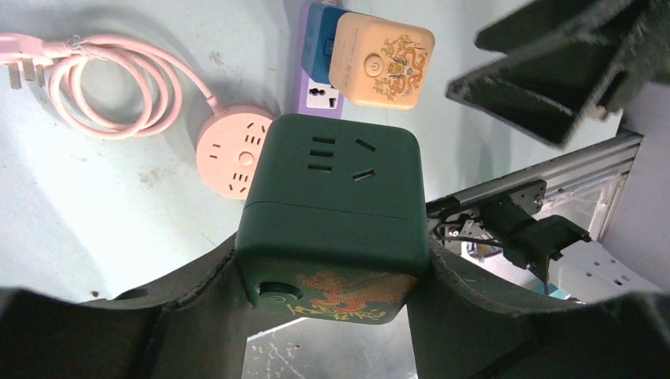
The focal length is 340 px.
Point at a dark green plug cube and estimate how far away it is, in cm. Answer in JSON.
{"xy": [331, 244], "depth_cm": 9.4}
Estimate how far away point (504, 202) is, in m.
0.549
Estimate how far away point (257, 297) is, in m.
0.115
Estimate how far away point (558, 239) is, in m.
0.449
